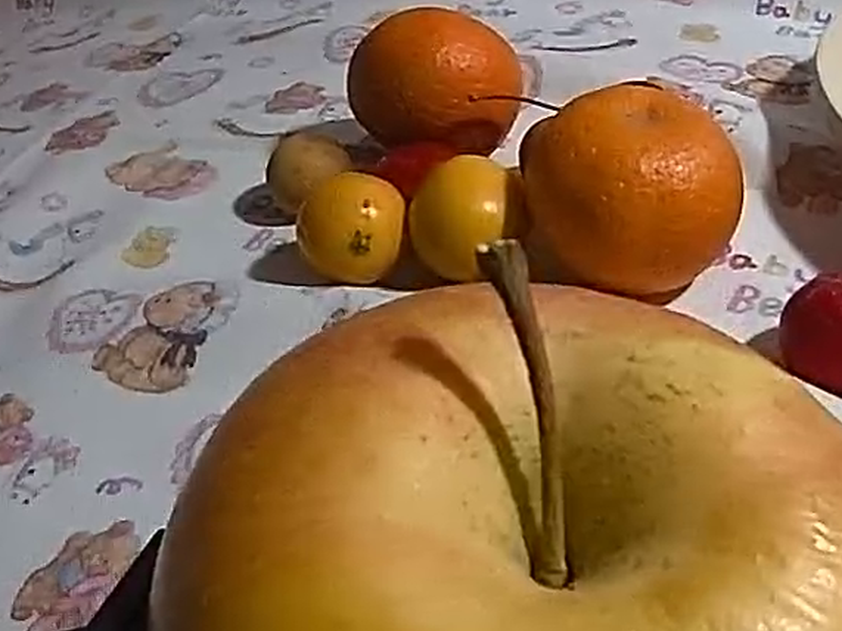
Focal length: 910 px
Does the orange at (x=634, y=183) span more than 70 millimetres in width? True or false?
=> False
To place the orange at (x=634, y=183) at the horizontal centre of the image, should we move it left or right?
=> left
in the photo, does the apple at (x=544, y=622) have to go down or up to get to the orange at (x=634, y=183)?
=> up
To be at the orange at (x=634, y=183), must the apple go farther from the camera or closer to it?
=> farther
